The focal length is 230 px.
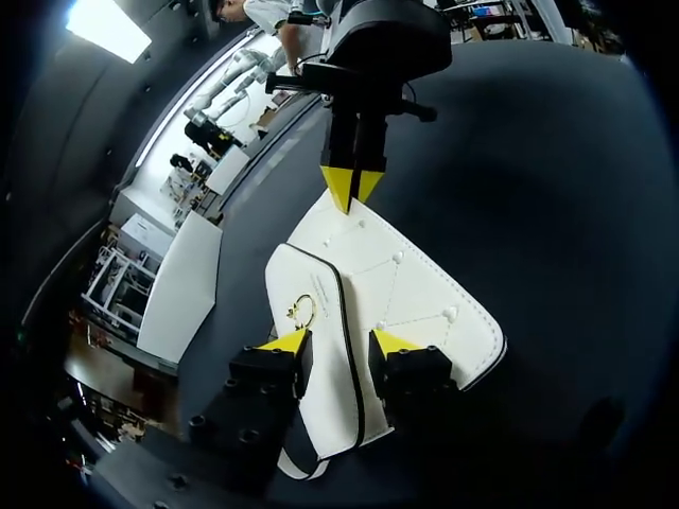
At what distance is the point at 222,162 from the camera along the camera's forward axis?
4.331 feet

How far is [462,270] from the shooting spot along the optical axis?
158 millimetres

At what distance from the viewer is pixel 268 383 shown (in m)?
0.07

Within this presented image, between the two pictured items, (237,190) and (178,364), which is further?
(237,190)

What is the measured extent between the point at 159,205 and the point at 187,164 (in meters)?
1.29

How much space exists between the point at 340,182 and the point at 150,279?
4.23m

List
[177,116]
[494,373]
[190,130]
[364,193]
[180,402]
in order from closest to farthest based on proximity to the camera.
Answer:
[494,373]
[364,193]
[180,402]
[190,130]
[177,116]

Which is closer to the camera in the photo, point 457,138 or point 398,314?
point 398,314

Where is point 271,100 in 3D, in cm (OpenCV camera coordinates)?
(-142.4, -320.6, 375.9)

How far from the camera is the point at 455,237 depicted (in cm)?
17.5

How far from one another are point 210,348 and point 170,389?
349.5cm

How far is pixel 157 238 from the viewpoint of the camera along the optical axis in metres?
3.68

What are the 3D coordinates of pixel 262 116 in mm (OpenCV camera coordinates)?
(-1587, -2848, 3847)

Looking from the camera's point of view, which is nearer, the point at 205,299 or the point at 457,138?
the point at 457,138

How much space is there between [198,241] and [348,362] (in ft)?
2.06

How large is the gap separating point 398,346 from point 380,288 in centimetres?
4.5

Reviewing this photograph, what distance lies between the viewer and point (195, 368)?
38.5cm

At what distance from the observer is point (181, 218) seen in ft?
14.54

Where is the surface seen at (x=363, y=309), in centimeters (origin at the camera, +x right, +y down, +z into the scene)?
(1.5, 3.4, 13.5)

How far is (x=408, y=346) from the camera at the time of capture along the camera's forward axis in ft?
0.30

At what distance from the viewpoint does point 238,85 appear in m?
1.92

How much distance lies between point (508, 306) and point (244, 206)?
75.2 cm

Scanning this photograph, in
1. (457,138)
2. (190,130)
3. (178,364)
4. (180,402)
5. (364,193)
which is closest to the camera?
(364,193)
